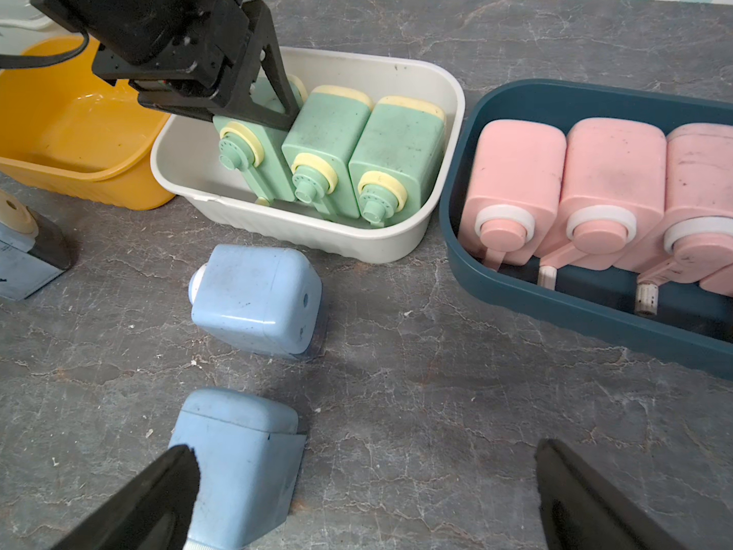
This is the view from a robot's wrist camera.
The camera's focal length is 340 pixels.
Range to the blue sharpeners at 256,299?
About 20.3 cm.

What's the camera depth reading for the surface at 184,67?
About 18.7 cm.

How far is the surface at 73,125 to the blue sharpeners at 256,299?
About 41.6 cm.

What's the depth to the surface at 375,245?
About 24.1 cm.

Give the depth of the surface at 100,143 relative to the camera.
About 40.0 cm.

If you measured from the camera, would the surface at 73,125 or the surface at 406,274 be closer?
The surface at 406,274.

